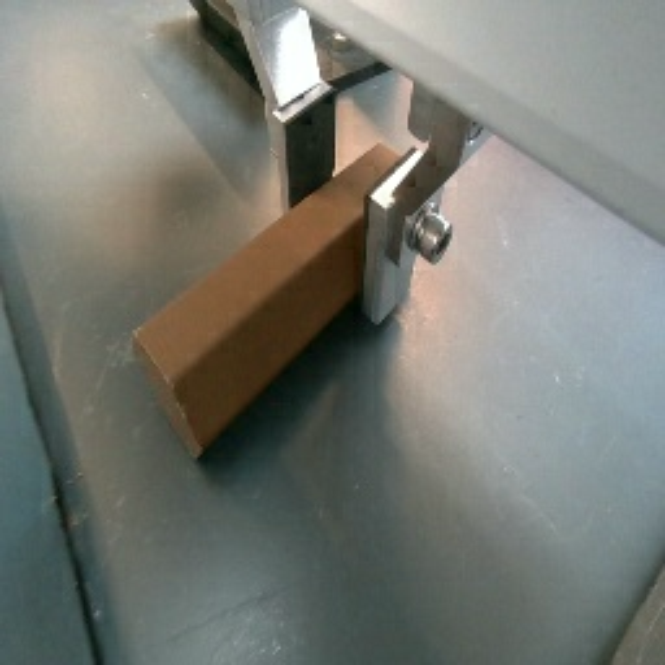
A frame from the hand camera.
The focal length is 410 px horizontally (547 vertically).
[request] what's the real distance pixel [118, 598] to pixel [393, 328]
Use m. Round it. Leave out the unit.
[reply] 0.10
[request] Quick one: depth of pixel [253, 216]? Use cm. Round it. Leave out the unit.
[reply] 17
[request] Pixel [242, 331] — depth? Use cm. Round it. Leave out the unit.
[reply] 12
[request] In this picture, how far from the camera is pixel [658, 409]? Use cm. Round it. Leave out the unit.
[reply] 13
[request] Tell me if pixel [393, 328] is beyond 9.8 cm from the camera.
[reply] yes
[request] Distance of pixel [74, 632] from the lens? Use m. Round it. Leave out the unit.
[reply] 0.09
